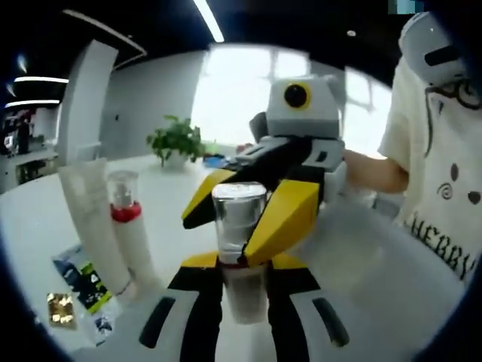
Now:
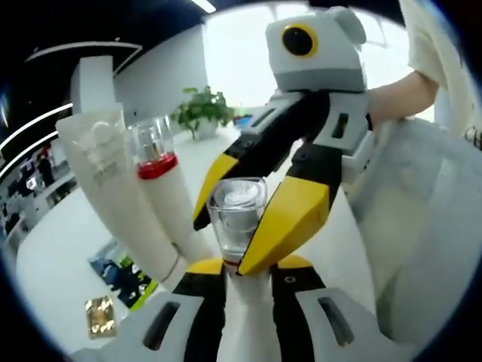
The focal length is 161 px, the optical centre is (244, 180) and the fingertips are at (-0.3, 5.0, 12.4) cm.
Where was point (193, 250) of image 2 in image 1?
[144, 276]
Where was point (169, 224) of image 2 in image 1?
[128, 255]
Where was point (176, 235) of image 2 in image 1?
[132, 264]
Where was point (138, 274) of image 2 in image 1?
[96, 284]
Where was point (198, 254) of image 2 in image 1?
[147, 280]
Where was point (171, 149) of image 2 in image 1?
[137, 202]
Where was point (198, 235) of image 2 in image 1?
[149, 266]
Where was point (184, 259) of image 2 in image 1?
[135, 282]
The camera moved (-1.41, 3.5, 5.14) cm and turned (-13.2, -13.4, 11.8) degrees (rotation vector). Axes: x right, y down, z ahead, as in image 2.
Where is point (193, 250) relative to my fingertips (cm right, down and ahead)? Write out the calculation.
In image 1: (144, 276)
Lens distortion: too large to triangulate
Depth ≈ 16.2 cm
Right of the camera ≈ -5.8 cm
Down from the camera ≈ 7.8 cm
Offset = (right, down, depth) − fingertips = (-5.8, 7.8, 16.2) − (-0.3, 5.0, 12.4) = (-5.5, 2.8, 3.8) cm
Between the fingers? no
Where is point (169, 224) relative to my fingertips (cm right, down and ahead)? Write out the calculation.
In image 1: (128, 255)
Lens distortion: too large to triangulate
Depth ≈ 13.6 cm
Right of the camera ≈ -7.0 cm
Down from the camera ≈ 4.1 cm
Offset = (right, down, depth) − fingertips = (-7.0, 4.1, 13.6) − (-0.3, 5.0, 12.4) = (-6.7, -0.9, 1.2) cm
Between the fingers? no
